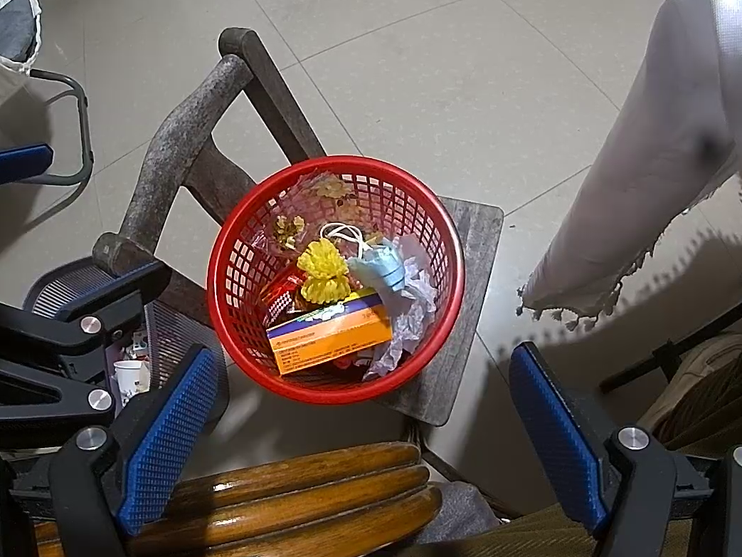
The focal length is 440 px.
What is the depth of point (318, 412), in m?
0.655
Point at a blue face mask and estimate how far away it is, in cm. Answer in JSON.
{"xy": [385, 266], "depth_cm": 31.8}
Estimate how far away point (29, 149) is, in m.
0.155
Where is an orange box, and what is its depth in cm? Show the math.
Location: (328, 337)
Edge pixels: (273, 352), (386, 313)
Span in the image = sqrt((386 - 273)^2 + (352 - 313)^2) = 120 px
Physical span: about 9.6 cm
Distance from the camera = focal length * physical span / span in the image = 440 * 9.6 / 120 = 35.2 cm
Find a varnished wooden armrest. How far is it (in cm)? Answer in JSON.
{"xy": [292, 511], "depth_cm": 11.1}
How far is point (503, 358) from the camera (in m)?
0.676
